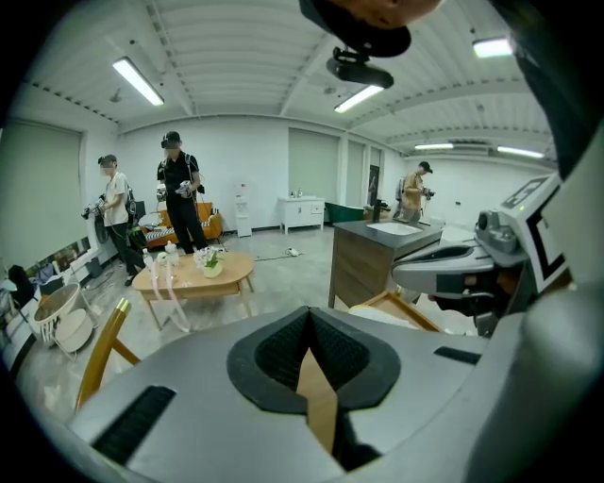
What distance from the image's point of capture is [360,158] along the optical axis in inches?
155.94

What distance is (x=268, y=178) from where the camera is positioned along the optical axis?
3014mm

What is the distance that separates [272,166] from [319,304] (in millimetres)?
2957

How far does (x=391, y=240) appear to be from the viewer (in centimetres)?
65.2

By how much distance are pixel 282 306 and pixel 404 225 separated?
1.214 m

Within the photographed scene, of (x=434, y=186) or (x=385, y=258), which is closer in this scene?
(x=385, y=258)

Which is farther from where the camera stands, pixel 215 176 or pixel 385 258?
pixel 215 176

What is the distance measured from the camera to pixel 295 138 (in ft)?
9.908

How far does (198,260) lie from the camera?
749 mm

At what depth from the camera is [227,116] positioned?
2217 millimetres

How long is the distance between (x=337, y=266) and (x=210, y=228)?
245.2 centimetres

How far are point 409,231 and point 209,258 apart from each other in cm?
128.6

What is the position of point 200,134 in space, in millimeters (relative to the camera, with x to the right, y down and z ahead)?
(-2157, -2160, 2131)

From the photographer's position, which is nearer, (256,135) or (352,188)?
(256,135)

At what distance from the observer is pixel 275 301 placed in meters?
1.252

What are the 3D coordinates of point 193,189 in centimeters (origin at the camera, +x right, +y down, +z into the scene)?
(-113.3, -51.1, 118.5)

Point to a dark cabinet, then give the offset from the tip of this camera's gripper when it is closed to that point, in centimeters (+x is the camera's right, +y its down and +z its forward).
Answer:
[377,250], offset (34.3, 0.0, 54.1)

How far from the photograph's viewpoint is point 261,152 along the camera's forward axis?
9.075 ft

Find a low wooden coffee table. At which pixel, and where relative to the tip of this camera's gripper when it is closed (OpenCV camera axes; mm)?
(193, 278), offset (-742, 205, 670)
